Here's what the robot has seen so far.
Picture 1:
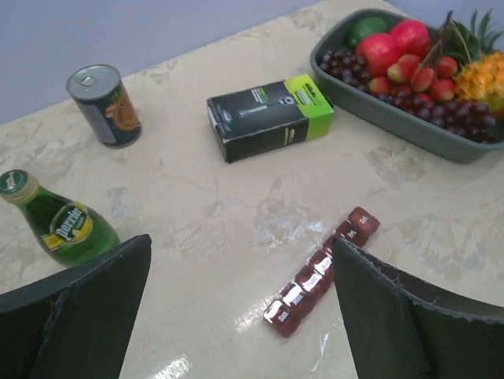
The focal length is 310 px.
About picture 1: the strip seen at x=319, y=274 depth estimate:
37.9cm.
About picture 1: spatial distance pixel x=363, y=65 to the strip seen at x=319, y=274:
38.2cm.
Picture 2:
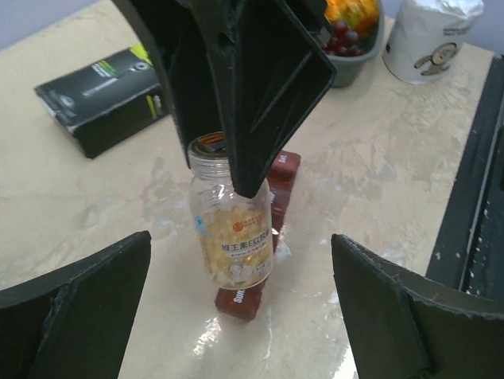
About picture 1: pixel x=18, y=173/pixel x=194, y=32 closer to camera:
Pixel x=18, y=173.
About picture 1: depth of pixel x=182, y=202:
46.2cm.
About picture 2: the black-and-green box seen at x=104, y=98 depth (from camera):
37.8cm.
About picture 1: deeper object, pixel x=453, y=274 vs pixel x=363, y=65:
Pixel x=363, y=65.
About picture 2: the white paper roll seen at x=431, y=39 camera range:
44.3cm.
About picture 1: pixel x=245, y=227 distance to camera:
44.0cm.
